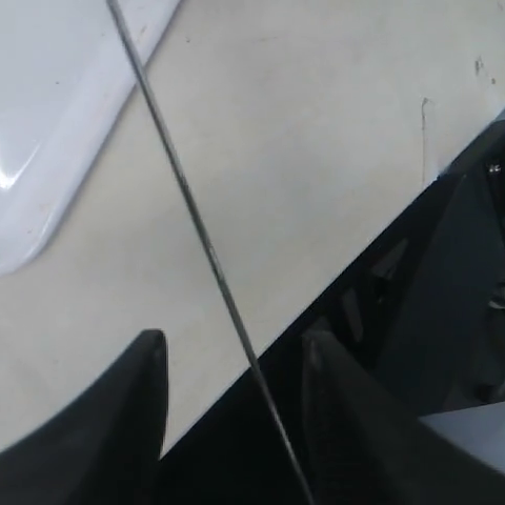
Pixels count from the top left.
Getting the TCP in line with the metal skewer takes 55 millimetres to the left and 78 millimetres up.
Depth-wise, along the approach, the metal skewer lies in front of the fingers by 161 millimetres.
